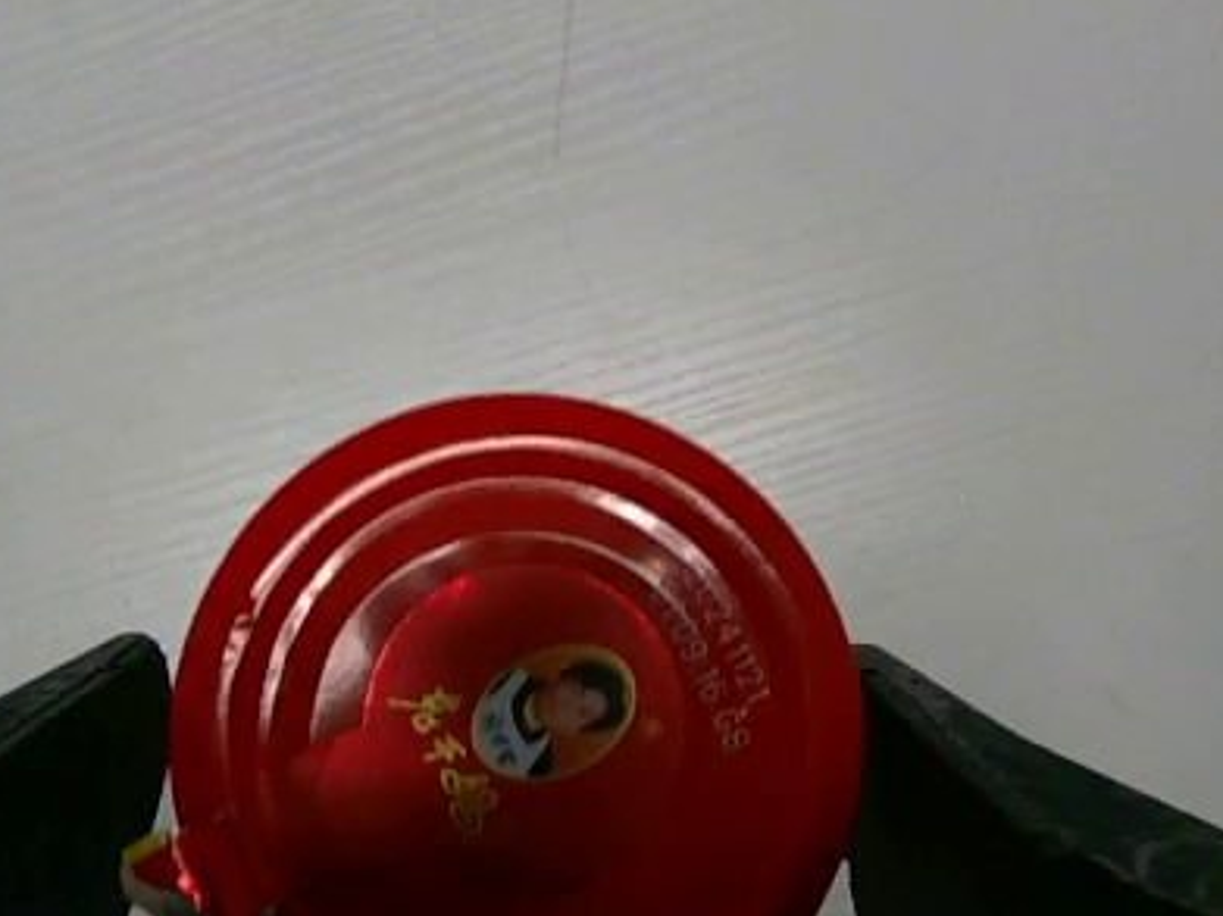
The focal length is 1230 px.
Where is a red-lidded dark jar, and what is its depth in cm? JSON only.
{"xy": [514, 708], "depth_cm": 11.3}
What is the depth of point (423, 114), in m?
0.257
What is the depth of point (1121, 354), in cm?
25.6
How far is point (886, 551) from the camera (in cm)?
25.2
